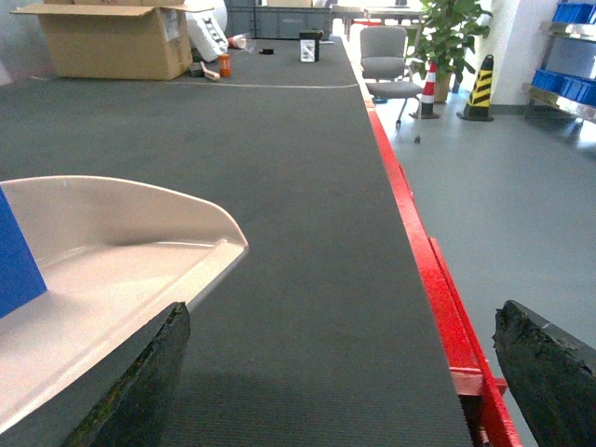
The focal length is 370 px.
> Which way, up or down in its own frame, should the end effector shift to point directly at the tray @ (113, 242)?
down
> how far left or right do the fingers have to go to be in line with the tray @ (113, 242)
left by 7 inches
